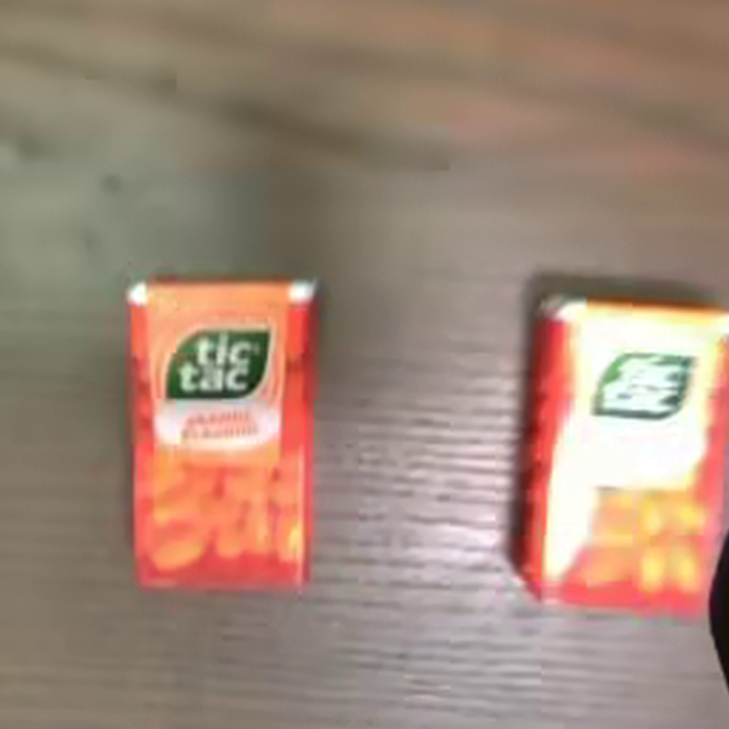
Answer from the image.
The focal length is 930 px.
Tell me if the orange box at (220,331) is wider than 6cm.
no
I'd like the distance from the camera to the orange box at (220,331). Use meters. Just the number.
0.188
